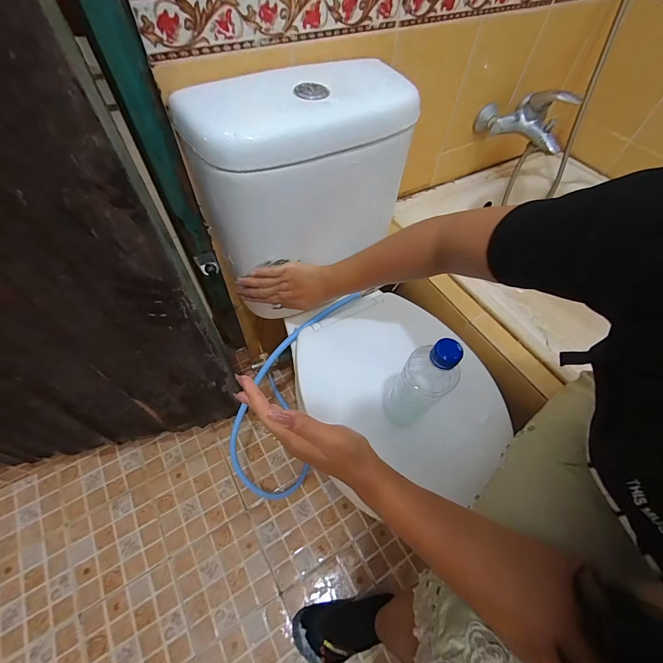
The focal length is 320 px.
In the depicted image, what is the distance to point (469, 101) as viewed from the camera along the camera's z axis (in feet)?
2.50

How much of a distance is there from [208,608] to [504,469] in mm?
768

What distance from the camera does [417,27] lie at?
1.837ft

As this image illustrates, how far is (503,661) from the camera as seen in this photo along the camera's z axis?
0.848 ft

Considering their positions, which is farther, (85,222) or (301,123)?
(301,123)

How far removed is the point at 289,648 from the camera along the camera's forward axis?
71.6 cm

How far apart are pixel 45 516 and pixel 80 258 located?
0.86m

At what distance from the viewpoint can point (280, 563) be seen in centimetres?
79.8

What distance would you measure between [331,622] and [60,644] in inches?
23.24

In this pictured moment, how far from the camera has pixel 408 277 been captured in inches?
18.09

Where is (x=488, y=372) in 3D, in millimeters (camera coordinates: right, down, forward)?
(295, 76, 604)

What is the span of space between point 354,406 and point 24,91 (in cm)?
52.0

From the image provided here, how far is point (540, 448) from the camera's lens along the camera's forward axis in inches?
15.21

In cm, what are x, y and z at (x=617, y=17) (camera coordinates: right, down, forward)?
(69.4, -76.2, 78.2)

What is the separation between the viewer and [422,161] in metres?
0.82

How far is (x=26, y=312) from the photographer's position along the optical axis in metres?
0.41

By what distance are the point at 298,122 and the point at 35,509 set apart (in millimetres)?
1117

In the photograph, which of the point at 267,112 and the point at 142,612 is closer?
the point at 267,112

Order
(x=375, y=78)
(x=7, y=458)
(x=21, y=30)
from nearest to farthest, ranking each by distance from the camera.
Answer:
(x=21, y=30)
(x=375, y=78)
(x=7, y=458)

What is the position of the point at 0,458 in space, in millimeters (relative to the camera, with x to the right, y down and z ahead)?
(-724, 278, 704)

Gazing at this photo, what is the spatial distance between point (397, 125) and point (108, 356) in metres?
0.57

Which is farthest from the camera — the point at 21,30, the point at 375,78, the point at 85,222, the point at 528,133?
the point at 528,133

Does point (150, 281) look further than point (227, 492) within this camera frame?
No
